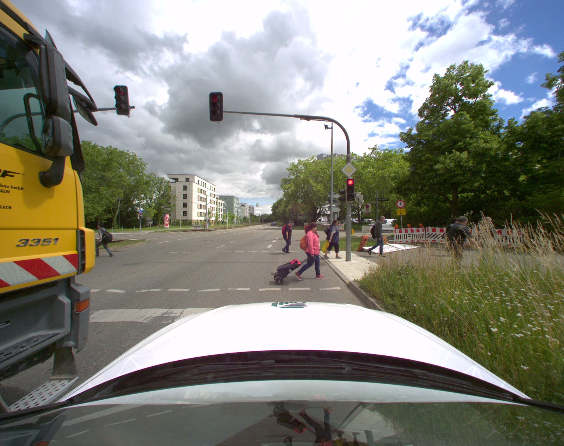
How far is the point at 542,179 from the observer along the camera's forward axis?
10822mm

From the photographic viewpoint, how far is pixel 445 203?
19747mm

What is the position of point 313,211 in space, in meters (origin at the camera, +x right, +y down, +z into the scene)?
(6.95, -2.56, 53.47)

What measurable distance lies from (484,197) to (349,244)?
1071 centimetres

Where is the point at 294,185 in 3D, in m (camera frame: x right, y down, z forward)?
(1.81, -7.49, 43.89)

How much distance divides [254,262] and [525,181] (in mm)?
15556

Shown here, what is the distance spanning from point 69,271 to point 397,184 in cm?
1767

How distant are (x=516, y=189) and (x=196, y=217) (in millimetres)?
77250

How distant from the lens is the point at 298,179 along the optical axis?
4275 centimetres

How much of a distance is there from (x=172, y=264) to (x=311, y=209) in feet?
132

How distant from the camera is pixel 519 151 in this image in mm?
11297

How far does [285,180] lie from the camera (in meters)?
43.7

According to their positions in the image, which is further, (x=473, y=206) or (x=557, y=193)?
(x=473, y=206)

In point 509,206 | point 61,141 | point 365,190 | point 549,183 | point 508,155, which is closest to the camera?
point 61,141

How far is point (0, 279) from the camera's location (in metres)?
1.22

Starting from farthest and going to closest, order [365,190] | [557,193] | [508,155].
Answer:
[365,190] → [508,155] → [557,193]

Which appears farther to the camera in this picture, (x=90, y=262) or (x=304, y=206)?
(x=304, y=206)

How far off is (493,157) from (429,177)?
333cm

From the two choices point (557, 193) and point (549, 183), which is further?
point (549, 183)

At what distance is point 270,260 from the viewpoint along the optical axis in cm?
854

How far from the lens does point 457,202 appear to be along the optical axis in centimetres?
1514

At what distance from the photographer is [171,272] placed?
659 cm

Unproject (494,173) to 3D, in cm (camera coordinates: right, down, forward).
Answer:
(1240, -280, 1255)
